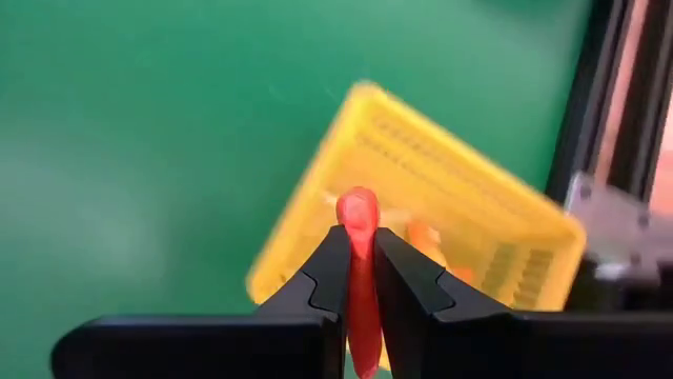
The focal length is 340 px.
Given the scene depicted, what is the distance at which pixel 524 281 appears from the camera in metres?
0.200

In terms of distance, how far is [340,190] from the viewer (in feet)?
0.688

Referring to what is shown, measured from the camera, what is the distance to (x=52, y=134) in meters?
0.182

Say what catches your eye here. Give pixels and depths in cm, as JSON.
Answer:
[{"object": "orange-red carrot-like stick", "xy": [358, 216], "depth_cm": 10.0}, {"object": "yellow basket", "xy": [474, 199], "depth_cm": 20.9}]

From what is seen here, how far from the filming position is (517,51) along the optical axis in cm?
25.1

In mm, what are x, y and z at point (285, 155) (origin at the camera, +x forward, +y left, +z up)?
(208, 30, 20)

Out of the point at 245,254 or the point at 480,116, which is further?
the point at 480,116

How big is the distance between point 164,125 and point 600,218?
286 millimetres

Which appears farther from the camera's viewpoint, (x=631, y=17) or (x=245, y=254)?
(x=631, y=17)

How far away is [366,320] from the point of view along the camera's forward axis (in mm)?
92

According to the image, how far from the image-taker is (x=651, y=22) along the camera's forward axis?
264 millimetres

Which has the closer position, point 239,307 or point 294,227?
point 294,227

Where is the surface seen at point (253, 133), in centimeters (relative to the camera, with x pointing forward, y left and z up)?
(20.5, 4.9, 3.3)

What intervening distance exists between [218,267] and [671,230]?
312mm

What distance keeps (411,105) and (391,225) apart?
8.2 cm

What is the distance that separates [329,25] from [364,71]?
37 mm

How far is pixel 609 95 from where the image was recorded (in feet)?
0.817

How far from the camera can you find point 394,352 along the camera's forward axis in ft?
0.264
